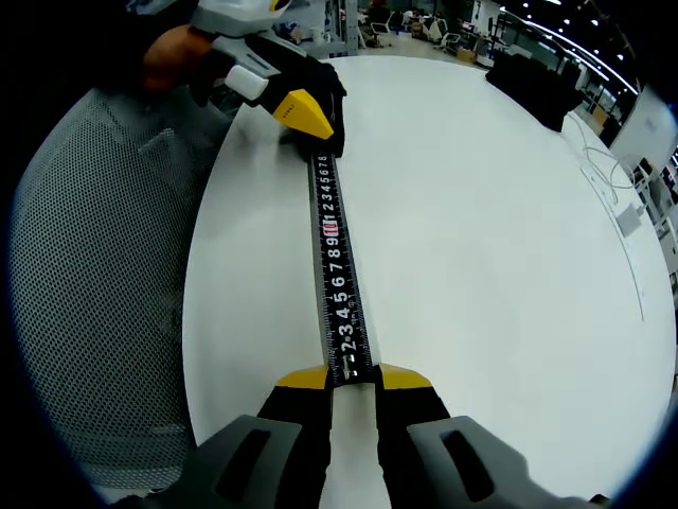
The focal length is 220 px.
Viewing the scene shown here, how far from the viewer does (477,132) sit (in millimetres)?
224

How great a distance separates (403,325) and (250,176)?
0.628ft

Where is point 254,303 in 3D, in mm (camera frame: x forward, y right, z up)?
(145, -64, -30)

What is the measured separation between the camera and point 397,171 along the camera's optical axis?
190 mm

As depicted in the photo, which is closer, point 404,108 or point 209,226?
point 209,226

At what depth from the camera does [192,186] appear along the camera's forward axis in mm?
200

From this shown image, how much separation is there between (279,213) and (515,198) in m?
0.227

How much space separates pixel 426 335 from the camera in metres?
0.131

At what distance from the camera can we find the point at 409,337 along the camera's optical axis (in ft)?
0.432

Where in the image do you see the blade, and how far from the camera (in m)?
(336, 255), 0.142 m

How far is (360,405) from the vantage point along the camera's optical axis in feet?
0.378

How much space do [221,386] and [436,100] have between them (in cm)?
42.5

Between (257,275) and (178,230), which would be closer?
(257,275)

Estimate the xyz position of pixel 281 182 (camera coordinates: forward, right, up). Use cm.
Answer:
(19.1, -6.0, 7.1)

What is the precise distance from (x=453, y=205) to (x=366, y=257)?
91 millimetres

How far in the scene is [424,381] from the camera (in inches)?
3.31

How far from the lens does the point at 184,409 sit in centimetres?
11.3
